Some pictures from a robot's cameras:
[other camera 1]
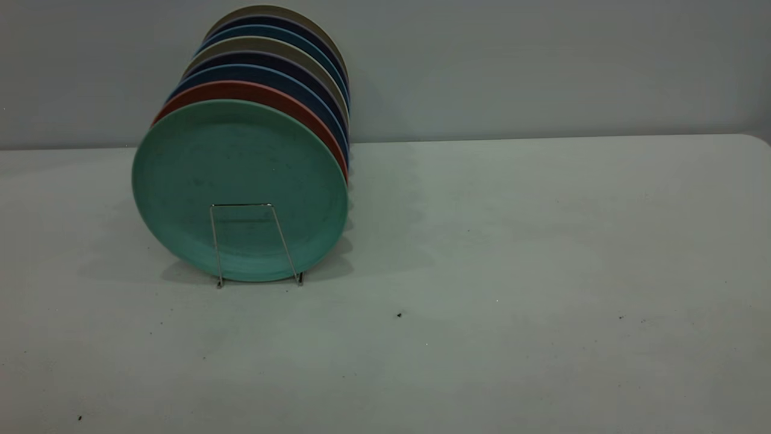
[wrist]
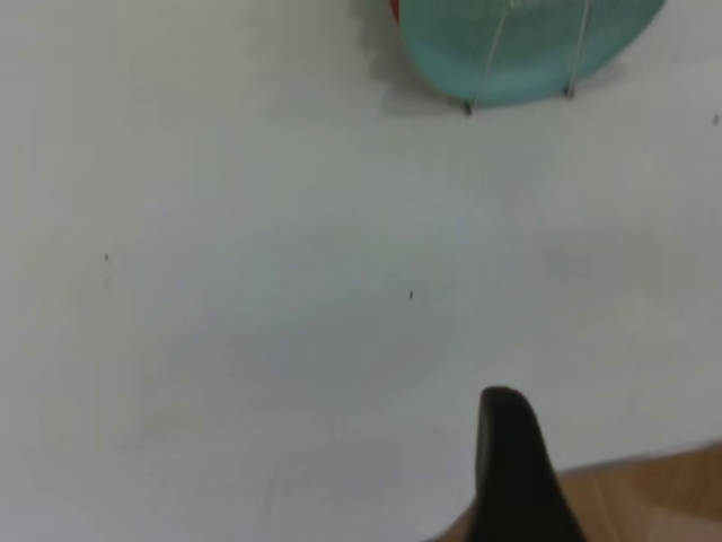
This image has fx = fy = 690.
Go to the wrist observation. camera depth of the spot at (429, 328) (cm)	49.6
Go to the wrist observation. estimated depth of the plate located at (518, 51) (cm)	54.3
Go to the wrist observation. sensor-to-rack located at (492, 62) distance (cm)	54.5
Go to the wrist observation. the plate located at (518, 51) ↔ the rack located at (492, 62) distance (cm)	2.2
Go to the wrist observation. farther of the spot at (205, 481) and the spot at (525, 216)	spot at (525, 216)
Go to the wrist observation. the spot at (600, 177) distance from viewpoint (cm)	55.2
